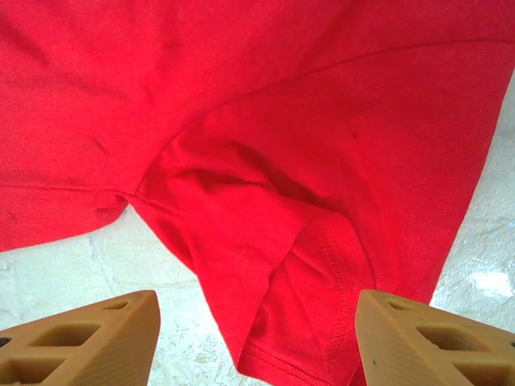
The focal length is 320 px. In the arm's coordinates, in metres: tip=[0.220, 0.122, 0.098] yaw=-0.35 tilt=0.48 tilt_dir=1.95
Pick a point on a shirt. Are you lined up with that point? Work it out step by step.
Shirt: pixel (241, 96)
Going straight down, the gripper lands at: (307, 239)
Gap right in the image ≈ -0.035 m
Gap up in the image ≈ 0.075 m
Image right, in the arm's axes = (cos(yaw), sin(yaw)) = (cos(-0.35), sin(-0.35)) = (0.939, -0.343)
Image up, in the arm's axes = (-sin(yaw), cos(yaw)) = (0.343, 0.939)
Move = gap right * image right + gap up * image up = -0.035 * (0.939, -0.343) + 0.075 * (0.343, 0.939) = (-0.007, 0.082) m
Target = tip + move = (0.220, 0.122) + (-0.007, 0.082) = (0.213, 0.204) m
Length of the move = sqrt((-0.007)^2 + 0.082^2) = 0.082 m
Lined up (within 0.02 m)? 0.082 >= 0.02, so no
